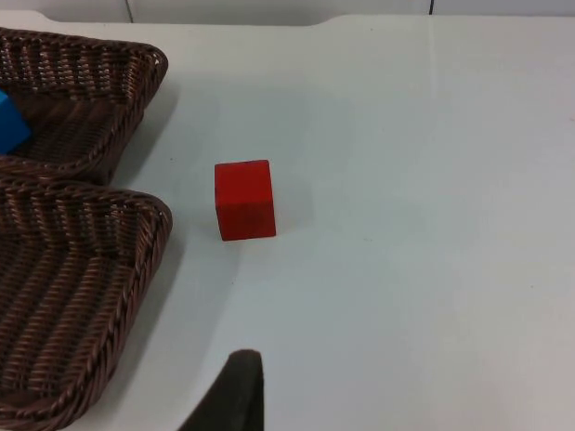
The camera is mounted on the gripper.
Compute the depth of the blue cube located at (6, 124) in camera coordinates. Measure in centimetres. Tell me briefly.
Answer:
The depth of the blue cube located at (6, 124) is 55.1 centimetres.
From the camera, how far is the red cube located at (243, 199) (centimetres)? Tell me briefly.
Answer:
The range from the camera to the red cube located at (243, 199) is 46.4 centimetres.
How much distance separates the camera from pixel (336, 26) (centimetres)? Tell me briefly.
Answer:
From where the picture was taken, pixel (336, 26) is about 72.1 centimetres away.
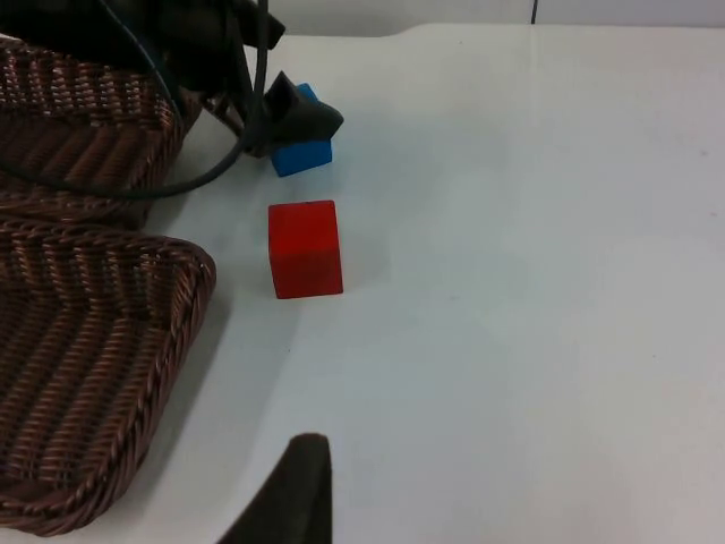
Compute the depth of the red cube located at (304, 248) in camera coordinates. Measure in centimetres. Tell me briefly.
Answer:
The depth of the red cube located at (304, 248) is 46.2 centimetres.
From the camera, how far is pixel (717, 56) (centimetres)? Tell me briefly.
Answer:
The range from the camera to pixel (717, 56) is 67.0 centimetres.
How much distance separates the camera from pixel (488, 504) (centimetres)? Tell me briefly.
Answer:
From where the picture was taken, pixel (488, 504) is about 39.3 centimetres away.
